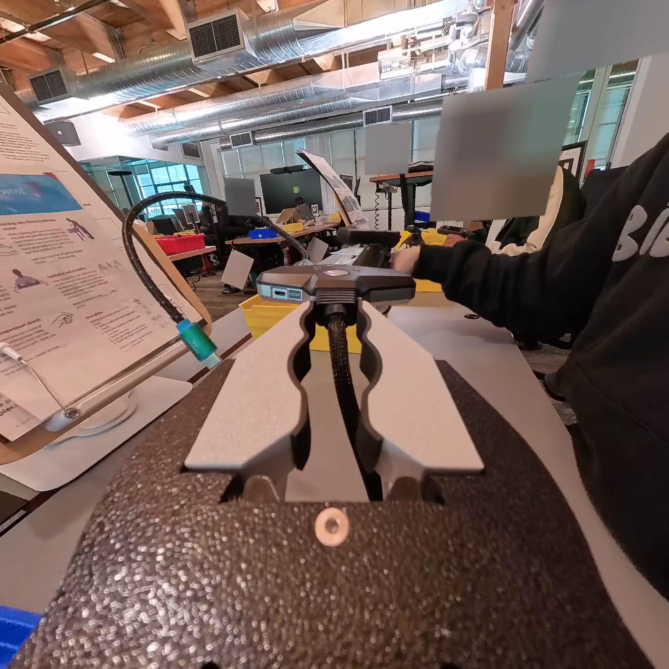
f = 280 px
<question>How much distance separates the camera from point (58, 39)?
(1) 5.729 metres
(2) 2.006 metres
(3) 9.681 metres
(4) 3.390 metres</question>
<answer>(4)</answer>
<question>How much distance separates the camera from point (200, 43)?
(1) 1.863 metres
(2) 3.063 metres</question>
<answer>(2)</answer>
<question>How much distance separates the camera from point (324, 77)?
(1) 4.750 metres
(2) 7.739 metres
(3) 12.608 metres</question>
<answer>(1)</answer>
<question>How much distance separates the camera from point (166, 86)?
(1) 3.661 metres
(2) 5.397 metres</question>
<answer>(1)</answer>
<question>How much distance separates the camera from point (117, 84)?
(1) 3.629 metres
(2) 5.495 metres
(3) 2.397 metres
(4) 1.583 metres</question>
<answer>(1)</answer>
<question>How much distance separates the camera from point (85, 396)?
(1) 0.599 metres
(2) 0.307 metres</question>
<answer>(2)</answer>
